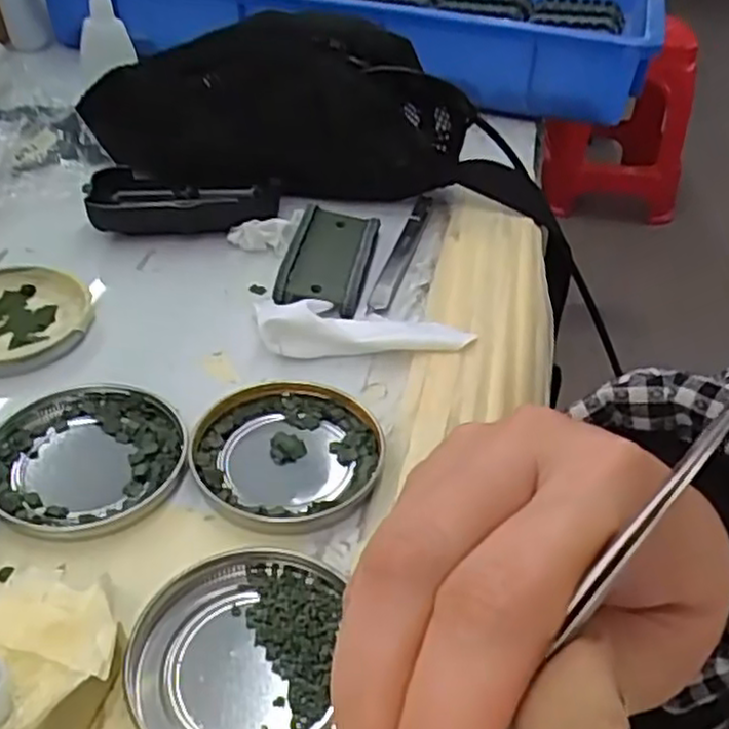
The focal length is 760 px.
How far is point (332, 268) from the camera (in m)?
0.41
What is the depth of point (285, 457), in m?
0.32
